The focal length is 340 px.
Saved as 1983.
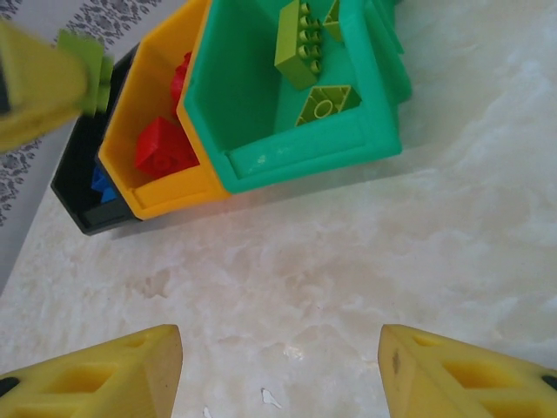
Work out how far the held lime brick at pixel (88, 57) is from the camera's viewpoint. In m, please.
About 0.16 m.
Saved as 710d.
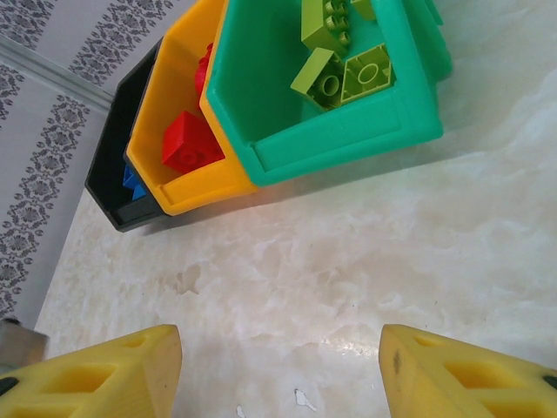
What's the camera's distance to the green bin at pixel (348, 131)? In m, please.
About 0.18 m.
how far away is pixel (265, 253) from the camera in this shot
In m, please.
About 0.25 m.
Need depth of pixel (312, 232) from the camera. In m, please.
About 0.22 m.
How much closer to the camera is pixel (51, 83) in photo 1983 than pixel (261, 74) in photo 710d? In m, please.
0.09 m.
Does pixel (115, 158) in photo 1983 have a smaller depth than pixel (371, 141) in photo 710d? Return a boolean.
False
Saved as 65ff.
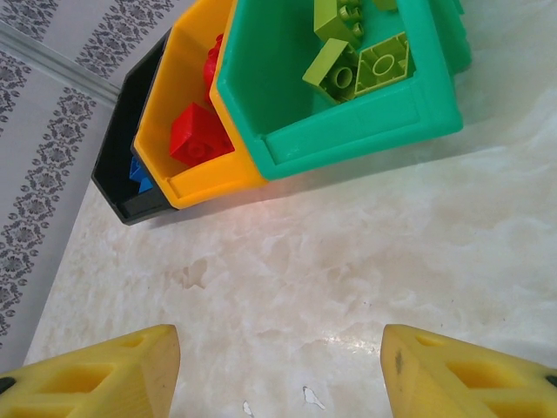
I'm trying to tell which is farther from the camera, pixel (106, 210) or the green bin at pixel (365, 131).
Pixel (106, 210).
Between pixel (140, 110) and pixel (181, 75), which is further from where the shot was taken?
Pixel (140, 110).
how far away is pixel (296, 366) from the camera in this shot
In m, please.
About 0.20 m.
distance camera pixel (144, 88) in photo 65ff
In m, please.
About 0.41 m.
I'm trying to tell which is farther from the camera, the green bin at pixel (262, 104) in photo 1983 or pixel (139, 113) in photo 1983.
Pixel (139, 113) in photo 1983.
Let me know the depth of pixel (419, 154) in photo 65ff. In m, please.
About 0.19 m.
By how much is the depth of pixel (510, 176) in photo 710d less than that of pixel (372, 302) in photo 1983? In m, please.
0.03 m.
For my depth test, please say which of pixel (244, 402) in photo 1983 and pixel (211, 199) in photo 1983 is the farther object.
Pixel (211, 199) in photo 1983.
